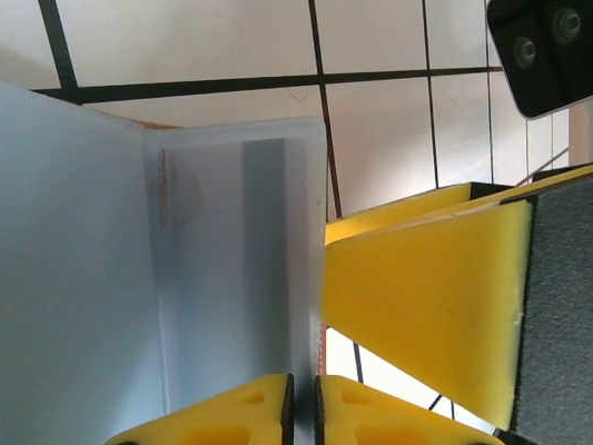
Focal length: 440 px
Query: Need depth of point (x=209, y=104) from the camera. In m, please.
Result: 0.138 m
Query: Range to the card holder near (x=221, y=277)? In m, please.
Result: 0.102 m
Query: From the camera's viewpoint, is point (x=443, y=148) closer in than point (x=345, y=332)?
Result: no
